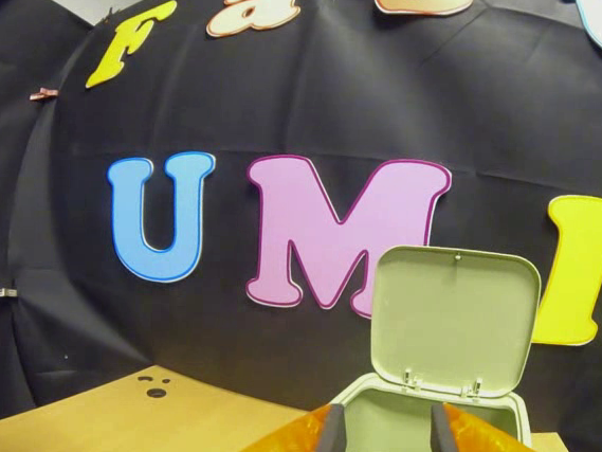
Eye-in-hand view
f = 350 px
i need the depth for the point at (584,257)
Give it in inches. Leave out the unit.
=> 15.8
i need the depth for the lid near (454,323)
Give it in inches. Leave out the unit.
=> 13.6
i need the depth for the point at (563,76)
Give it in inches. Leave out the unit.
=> 16.0
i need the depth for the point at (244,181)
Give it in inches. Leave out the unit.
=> 24.8
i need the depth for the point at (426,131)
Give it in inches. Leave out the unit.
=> 20.0
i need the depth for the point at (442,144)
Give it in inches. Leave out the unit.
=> 19.6
